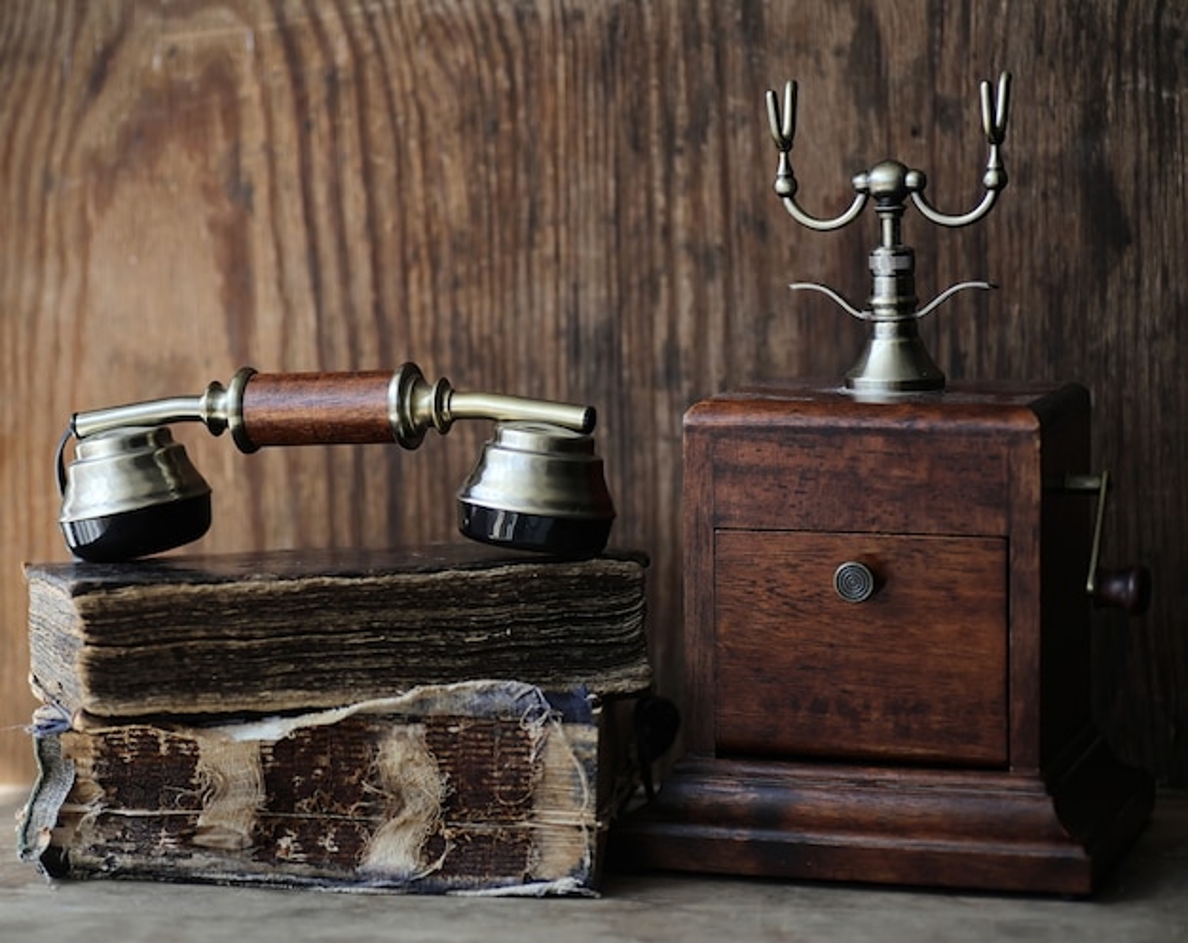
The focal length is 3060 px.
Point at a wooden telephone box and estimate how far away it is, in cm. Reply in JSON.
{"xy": [892, 646], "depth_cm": 122.0}
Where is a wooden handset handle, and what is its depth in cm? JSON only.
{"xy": [329, 410], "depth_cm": 127.4}
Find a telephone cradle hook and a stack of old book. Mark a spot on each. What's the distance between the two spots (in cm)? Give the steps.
Telephone cradle hook: at (892, 258), depth ≈ 126.5 cm
Stack of old book: at (334, 716), depth ≈ 122.1 cm
Gap across the image ≈ 29.3 cm
Depth gap = 126.5 − 122.1 = 4.4 cm
Total distance = √(gap across the image² + depth gap²) = √(29.3² + 4.4²) = 29.6 cm
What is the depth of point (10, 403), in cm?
145.9
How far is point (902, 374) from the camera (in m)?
1.259
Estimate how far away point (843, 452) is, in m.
1.213
